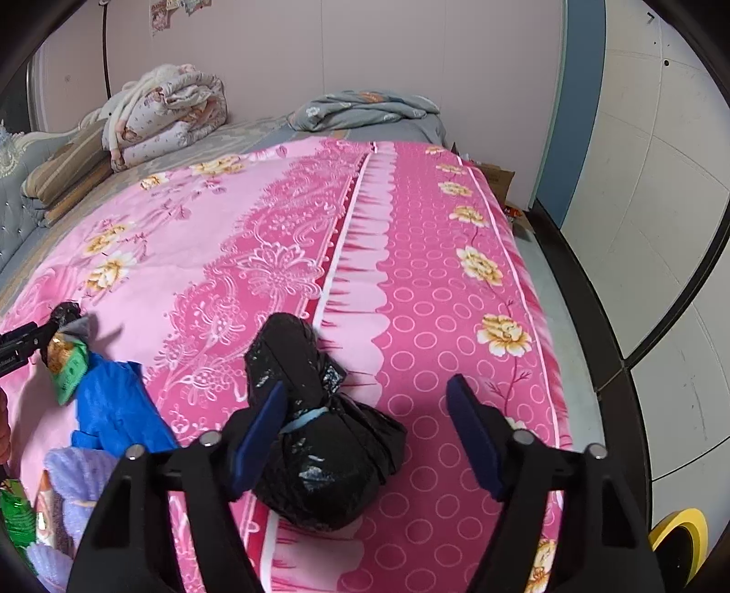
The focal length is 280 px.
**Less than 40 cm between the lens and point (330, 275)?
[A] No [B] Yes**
B

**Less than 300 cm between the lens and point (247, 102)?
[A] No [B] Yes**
B

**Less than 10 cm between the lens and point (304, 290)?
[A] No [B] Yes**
A

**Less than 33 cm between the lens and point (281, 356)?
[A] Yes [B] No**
A

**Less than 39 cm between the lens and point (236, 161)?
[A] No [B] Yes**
A

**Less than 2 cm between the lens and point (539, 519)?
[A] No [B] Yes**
A

